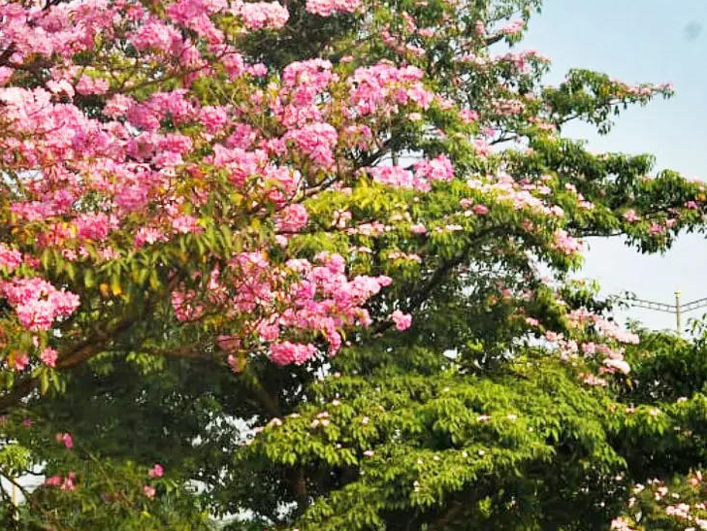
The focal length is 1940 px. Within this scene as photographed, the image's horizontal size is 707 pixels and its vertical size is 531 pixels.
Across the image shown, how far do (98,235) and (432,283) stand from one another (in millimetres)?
8968

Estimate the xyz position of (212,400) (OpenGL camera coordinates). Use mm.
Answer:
(-1525, -1463, -20959)

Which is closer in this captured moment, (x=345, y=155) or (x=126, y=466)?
(x=126, y=466)

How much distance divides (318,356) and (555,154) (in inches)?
165

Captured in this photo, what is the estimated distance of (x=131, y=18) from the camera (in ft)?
45.7

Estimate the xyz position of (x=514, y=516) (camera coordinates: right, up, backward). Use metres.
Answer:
(1.80, -2.82, -21.79)

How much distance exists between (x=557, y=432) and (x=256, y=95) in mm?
6616

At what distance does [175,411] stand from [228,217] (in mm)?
8184

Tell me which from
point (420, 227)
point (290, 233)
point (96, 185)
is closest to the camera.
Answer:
point (96, 185)

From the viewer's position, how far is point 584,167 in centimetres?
2268

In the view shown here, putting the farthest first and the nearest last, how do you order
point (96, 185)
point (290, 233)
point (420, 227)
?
point (420, 227) > point (290, 233) > point (96, 185)

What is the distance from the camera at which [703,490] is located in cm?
3647

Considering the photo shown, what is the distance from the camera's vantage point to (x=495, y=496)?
70.6ft

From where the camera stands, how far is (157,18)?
13.9m

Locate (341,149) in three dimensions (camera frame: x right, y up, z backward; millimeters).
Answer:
(-98, 959, -16152)

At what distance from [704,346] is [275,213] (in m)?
10.2

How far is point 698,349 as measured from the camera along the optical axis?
73.8ft

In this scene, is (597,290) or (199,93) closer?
(199,93)

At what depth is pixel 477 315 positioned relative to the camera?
21.5 metres

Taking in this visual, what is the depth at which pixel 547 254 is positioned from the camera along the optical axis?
816 inches

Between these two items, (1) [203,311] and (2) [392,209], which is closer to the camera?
(1) [203,311]

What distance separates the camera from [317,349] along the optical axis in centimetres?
1959

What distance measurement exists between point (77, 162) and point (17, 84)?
0.88m
